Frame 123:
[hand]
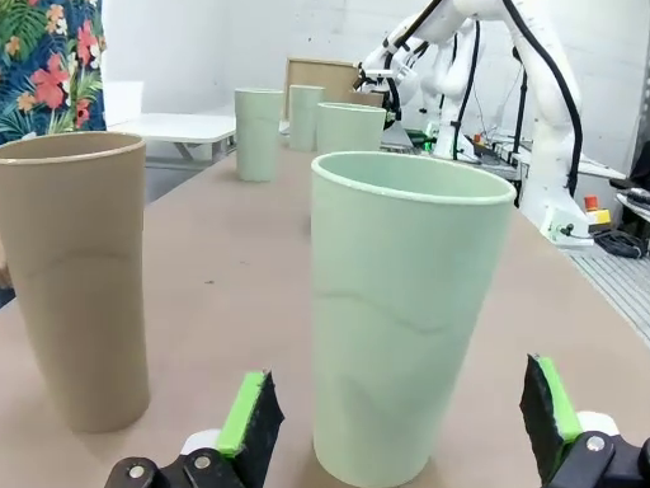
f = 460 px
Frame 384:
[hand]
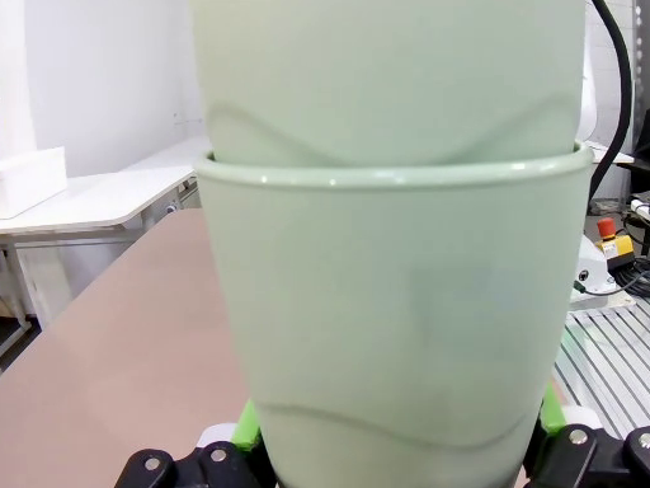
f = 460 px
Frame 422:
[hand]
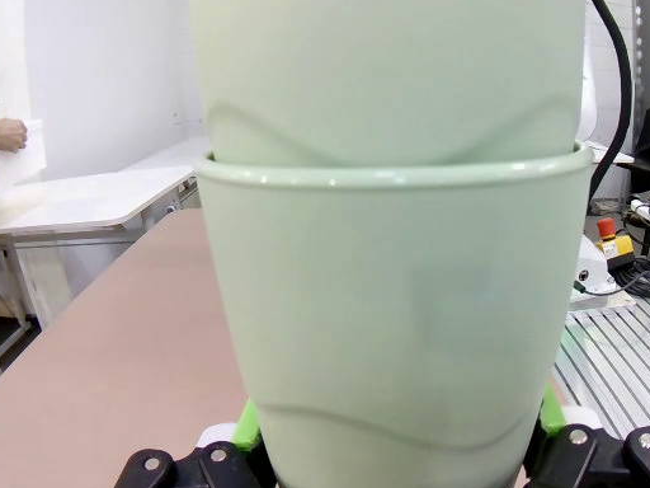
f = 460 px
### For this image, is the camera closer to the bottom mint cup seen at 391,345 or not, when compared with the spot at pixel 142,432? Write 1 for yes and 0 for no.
1

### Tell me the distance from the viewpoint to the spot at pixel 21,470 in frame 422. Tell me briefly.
Close to 306 mm.

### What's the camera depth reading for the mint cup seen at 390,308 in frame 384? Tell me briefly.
Maybe 68 mm.

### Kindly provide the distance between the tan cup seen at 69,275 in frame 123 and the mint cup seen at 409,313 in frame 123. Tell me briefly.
Around 155 mm.

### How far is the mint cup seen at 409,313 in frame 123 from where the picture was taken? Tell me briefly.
Looks like 176 mm.

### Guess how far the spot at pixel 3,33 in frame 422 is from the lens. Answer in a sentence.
Its depth is about 1461 mm.

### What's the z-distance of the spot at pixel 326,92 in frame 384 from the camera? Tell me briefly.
Maybe 61 mm.

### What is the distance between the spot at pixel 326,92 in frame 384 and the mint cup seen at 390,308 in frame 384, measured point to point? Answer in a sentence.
I get 33 mm.

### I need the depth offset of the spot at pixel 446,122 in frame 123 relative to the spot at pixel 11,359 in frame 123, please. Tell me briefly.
Around 1917 mm, I think.

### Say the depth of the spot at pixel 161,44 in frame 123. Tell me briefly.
Depth: 2378 mm.

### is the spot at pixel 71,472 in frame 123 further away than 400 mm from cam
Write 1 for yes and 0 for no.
0

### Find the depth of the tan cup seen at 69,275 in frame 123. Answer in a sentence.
The depth is 194 mm.

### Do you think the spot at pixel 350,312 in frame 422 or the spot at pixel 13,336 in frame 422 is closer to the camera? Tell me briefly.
Going with the spot at pixel 350,312 in frame 422.

